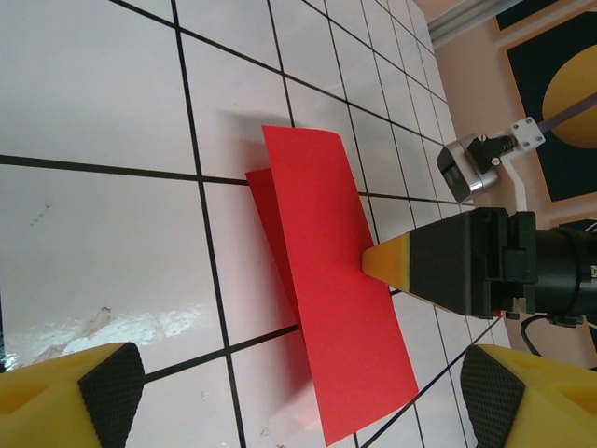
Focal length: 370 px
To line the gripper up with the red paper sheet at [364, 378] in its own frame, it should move 4.0 cm to the right and 11.6 cm down.
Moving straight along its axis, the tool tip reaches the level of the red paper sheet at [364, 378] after 9.5 cm.
